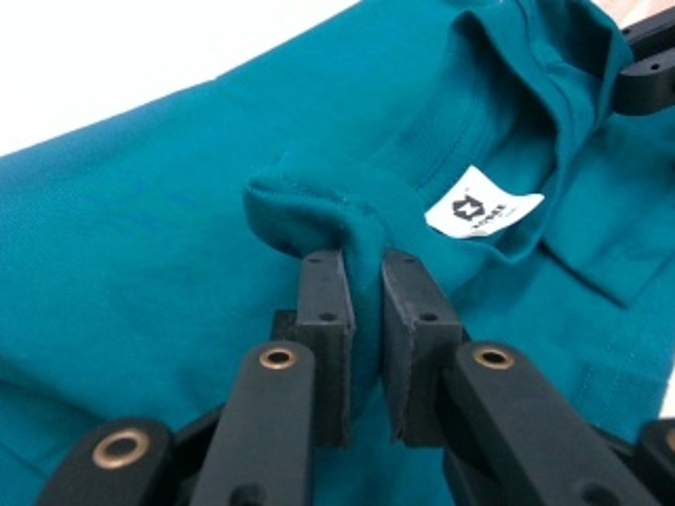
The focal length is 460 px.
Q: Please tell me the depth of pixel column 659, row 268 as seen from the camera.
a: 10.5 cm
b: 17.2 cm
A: b
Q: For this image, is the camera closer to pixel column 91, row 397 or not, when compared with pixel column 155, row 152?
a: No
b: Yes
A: b
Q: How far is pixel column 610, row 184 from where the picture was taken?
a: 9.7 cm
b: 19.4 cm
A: b
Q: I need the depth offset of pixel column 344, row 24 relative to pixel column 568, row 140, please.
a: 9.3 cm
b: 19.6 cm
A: a
